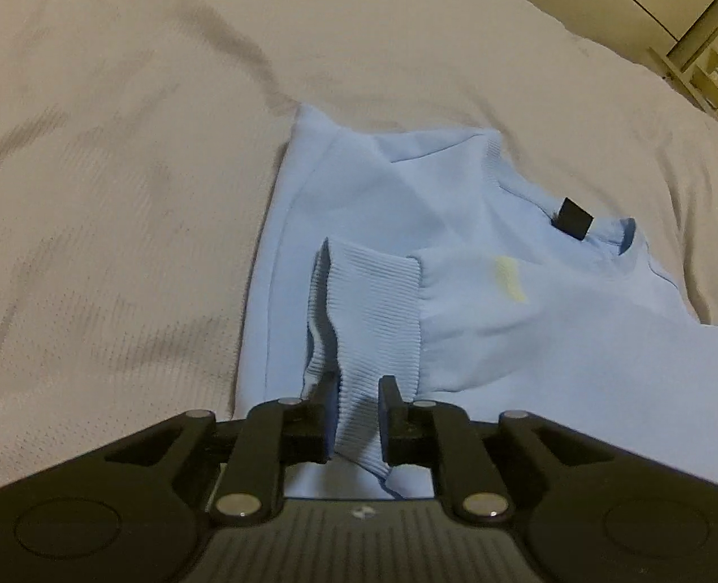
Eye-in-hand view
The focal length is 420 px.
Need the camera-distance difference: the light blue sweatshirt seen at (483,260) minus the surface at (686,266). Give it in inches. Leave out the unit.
-6.2
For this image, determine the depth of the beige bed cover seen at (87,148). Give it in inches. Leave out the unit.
6.6
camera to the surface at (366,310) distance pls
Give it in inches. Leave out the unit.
6.7
